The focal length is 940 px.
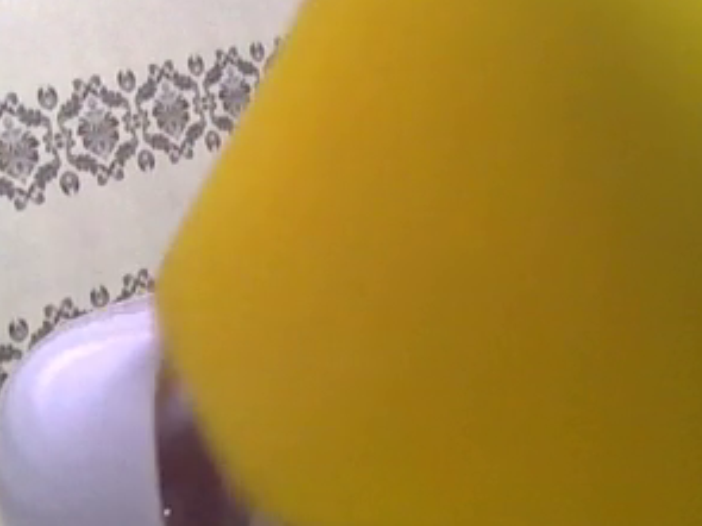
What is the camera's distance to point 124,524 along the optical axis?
55 millimetres

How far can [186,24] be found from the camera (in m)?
0.669

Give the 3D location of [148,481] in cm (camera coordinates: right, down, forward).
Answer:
(-1.1, 1.2, 5.4)

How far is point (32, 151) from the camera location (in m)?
0.592

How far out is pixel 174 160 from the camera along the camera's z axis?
668 mm

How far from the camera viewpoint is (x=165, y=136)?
660 millimetres

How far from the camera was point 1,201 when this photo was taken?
1.897 ft

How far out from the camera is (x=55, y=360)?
0.059 m

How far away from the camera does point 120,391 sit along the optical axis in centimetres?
5.6

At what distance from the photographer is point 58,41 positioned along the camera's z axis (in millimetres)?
600
